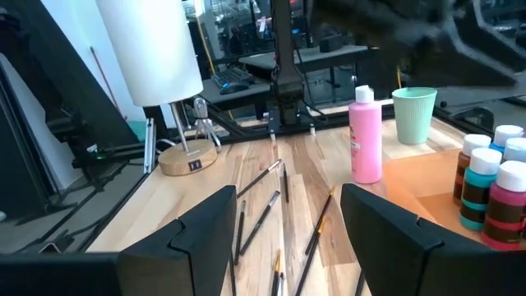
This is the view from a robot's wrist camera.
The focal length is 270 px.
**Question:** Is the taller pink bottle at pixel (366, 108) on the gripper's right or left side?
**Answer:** right

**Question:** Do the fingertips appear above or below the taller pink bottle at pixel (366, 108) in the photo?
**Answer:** below

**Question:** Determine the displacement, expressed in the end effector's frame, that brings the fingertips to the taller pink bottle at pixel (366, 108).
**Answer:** 13.9 centimeters right, then 3.0 centimeters down, then 30.8 centimeters forward

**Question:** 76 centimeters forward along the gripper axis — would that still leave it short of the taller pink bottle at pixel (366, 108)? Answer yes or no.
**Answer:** no

